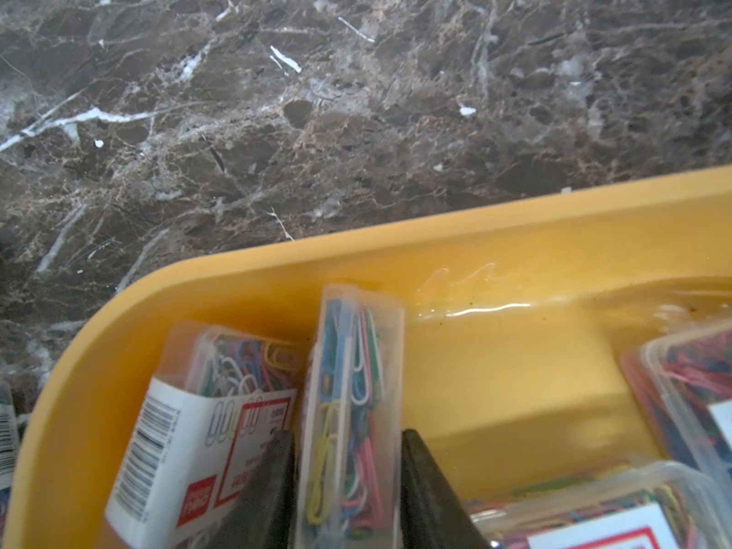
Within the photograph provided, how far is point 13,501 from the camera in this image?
0.068 meters

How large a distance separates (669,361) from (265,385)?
0.127 m

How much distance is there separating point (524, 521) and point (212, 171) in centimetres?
18.7

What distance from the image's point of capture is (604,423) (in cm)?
11.7

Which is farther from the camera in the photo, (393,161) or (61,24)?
(61,24)

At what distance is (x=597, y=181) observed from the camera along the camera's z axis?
0.462ft

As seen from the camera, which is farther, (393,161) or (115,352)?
(393,161)

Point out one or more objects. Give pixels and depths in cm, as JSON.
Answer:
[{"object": "labelled box", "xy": [212, 404], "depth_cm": 8.0}]

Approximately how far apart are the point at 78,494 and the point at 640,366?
17.5 centimetres

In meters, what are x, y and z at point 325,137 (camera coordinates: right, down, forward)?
(-0.021, -0.066, 0.157)

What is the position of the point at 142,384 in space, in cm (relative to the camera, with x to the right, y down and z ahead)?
(-7.0, 3.2, 9.1)

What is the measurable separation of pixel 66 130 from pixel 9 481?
178mm

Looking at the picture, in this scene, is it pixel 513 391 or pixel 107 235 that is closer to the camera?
pixel 513 391

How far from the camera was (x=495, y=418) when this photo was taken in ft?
0.392

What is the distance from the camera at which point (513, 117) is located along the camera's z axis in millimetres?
151

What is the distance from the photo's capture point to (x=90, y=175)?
0.165m

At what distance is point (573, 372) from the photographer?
121mm

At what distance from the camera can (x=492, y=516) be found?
0.313 ft
